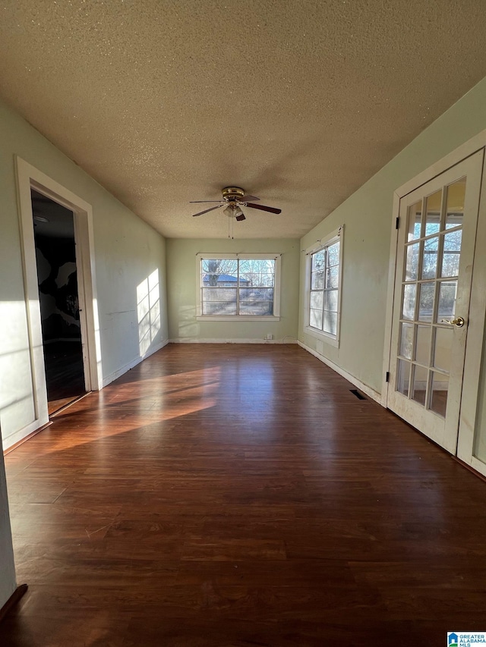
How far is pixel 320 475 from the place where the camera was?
5.32ft

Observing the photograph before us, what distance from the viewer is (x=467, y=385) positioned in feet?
5.62

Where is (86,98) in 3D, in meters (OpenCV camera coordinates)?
(-1.12, -1.61, 1.78)

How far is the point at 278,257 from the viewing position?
6070 mm

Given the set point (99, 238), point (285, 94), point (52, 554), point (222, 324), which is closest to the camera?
point (52, 554)

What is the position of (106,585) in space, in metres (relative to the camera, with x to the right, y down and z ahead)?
(-0.54, 1.04, 0.98)

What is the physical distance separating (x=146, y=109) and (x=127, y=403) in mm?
2718

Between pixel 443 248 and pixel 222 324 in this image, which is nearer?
pixel 443 248

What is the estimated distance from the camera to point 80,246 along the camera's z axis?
293 cm

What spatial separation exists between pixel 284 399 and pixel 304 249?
3.96 meters

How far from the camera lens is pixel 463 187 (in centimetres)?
183

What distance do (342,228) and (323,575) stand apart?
3871mm

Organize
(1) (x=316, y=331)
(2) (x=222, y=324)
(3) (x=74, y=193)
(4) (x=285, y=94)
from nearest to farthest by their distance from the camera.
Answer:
1. (4) (x=285, y=94)
2. (3) (x=74, y=193)
3. (1) (x=316, y=331)
4. (2) (x=222, y=324)

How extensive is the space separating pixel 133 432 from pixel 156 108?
2.62 metres

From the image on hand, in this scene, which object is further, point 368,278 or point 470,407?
point 368,278

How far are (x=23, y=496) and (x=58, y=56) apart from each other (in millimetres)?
2594

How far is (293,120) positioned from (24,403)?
3192 mm

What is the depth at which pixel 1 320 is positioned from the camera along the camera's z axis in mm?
1836

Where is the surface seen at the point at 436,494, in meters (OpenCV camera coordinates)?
(1.14, 1.01, 1.47)

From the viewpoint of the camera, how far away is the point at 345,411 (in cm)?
256

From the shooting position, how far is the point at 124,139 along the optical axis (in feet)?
7.41

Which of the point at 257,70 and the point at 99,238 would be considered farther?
the point at 99,238

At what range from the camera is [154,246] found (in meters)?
5.21
